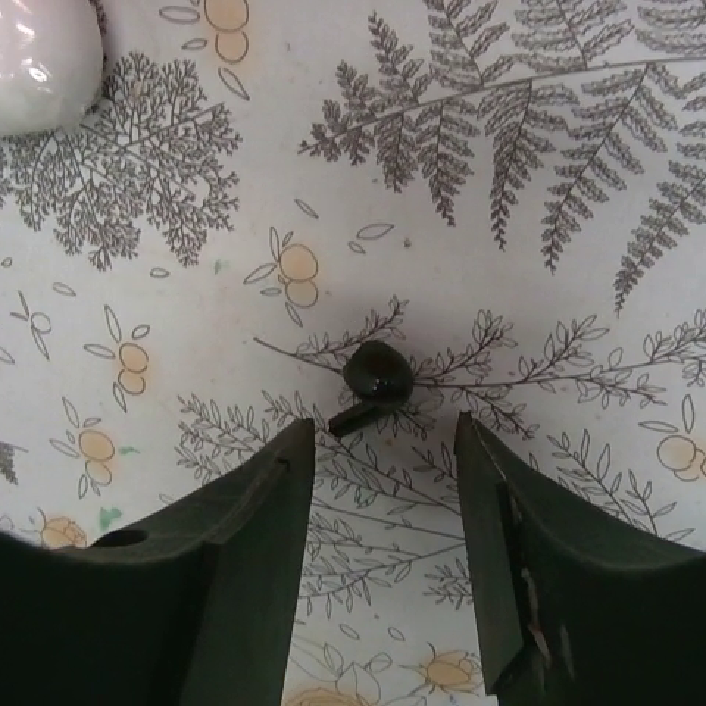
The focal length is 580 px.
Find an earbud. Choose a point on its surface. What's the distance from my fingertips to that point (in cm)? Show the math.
Where the fingertips would meet: pixel (386, 433), depth ~ 14.9 cm
Earbud: pixel (377, 374), depth ~ 14.3 cm
Ahead = object depth - fingertip depth = 14.3 - 14.9 = -0.6 cm
Right of the fingertips ~ -0.2 cm
Down from the fingertips ~ -1.5 cm
Straight-line distance = sqrt(ahead**2 + right**2 + down**2) = sqrt((-0.6)**2 + (-0.2)**2 + (-1.5)**2) = 1.6 cm
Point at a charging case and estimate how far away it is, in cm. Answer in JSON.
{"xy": [11, 66], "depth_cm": 12.4}
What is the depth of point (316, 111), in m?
0.134
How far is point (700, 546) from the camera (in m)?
0.148
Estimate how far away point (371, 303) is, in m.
0.147
